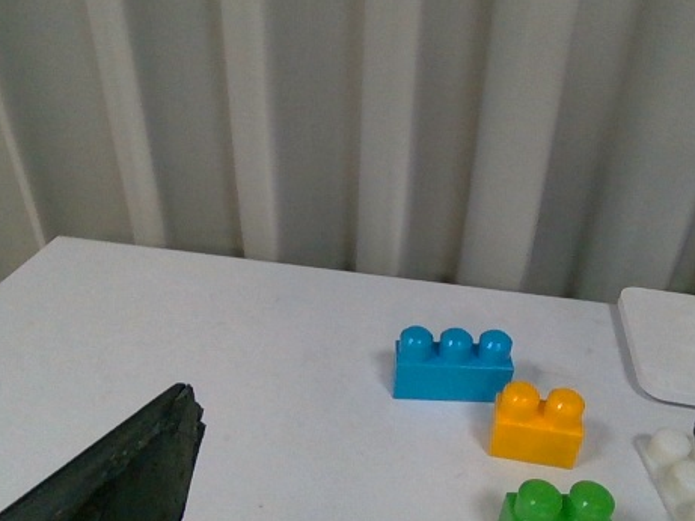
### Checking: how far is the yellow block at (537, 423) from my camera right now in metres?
0.425 m

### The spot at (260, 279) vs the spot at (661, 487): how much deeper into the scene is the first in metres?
0.240 m

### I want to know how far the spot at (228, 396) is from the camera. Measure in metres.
0.505 m

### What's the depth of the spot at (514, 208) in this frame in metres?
0.658 m

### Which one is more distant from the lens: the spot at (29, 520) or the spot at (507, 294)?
the spot at (507, 294)

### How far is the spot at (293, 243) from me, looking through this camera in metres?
0.745 m

